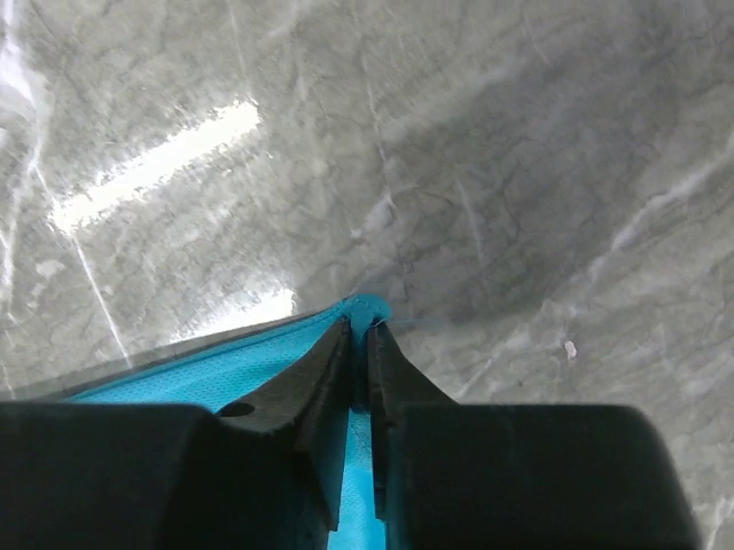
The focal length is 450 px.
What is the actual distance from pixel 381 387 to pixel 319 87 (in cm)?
8.2

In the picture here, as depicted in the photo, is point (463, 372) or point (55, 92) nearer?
point (55, 92)

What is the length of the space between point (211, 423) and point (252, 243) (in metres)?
0.105

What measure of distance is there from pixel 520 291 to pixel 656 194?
5.0 centimetres

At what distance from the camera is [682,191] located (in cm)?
13.5

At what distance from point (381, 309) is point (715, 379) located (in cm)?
12.6

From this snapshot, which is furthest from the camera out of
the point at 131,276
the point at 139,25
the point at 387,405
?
the point at 131,276

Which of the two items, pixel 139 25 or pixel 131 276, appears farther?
pixel 131 276

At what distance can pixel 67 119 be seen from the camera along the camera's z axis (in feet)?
0.407

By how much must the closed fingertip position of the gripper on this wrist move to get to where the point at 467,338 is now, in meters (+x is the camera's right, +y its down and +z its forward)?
(0.037, 0.004, 0.006)

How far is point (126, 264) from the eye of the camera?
14.2 cm

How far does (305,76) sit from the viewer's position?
0.121 m

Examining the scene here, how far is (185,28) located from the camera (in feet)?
0.380

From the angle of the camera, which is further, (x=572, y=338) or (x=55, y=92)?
(x=572, y=338)

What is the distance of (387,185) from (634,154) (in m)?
0.073

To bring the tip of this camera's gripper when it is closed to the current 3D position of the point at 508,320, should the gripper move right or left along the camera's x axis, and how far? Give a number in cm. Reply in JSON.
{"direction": "right", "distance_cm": 5.0}

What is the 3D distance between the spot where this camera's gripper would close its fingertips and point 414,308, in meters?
0.019

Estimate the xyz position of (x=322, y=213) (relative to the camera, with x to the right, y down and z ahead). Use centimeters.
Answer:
(-1.6, -1.8, 13.6)

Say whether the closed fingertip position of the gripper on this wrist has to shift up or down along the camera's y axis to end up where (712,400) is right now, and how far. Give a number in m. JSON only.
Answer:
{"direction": "down", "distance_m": 0.029}

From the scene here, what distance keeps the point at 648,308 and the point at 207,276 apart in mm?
147

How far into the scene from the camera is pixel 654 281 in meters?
0.147

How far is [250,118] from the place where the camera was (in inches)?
4.93

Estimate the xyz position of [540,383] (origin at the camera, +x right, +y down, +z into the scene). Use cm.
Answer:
(6.0, 4.0, 16.3)

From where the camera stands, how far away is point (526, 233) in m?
0.140

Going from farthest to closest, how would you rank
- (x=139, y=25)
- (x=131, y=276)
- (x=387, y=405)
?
1. (x=131, y=276)
2. (x=139, y=25)
3. (x=387, y=405)

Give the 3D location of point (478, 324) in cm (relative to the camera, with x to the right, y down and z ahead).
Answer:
(3.5, 1.8, 15.3)

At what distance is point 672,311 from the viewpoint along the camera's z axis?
0.152 m
